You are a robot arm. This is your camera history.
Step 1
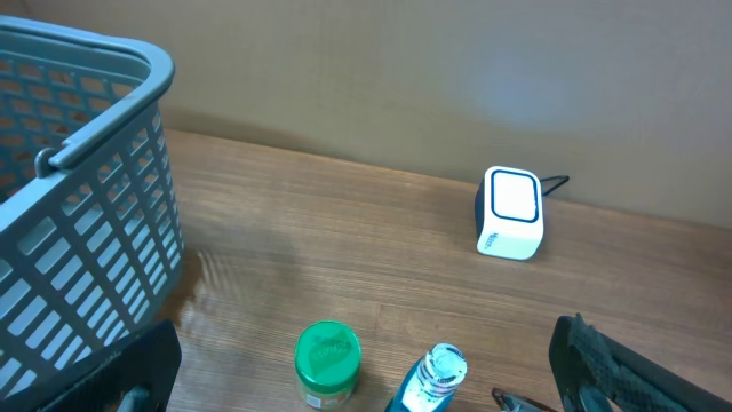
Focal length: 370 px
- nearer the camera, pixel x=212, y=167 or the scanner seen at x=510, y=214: the scanner seen at x=510, y=214
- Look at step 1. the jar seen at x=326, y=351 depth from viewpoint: 364 mm
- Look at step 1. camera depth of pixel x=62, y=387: 62 mm
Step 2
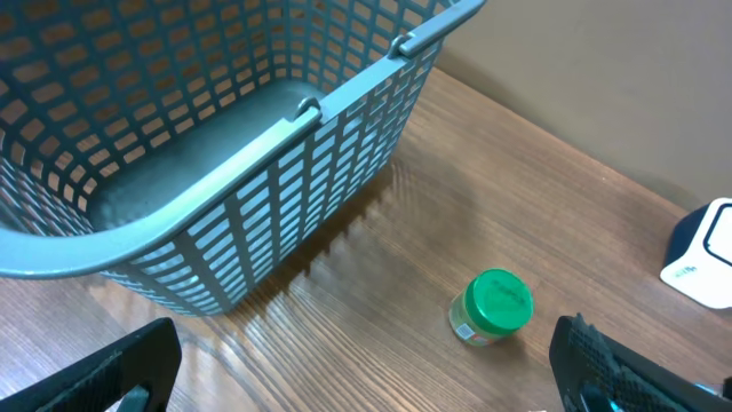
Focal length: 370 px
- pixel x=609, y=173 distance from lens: 628 mm
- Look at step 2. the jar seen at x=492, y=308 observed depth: 379 mm
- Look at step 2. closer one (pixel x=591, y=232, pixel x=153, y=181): pixel x=153, y=181
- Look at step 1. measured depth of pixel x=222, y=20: 557 mm
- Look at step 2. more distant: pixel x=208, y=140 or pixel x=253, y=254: pixel x=208, y=140
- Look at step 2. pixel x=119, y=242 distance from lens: 165 mm
